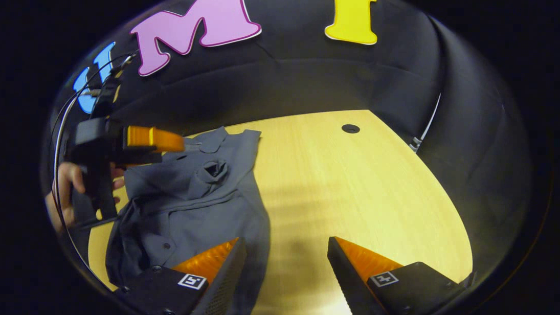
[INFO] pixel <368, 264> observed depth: 8 centimeters
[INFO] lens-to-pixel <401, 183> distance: 27 centimeters
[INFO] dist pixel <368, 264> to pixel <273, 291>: 17 centimeters
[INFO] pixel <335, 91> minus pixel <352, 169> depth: 15 centimeters
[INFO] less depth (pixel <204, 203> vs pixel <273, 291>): Pixel <273, 291>
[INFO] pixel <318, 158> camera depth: 37 centimeters
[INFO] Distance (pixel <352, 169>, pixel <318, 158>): 8 centimeters
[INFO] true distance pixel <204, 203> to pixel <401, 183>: 41 centimeters
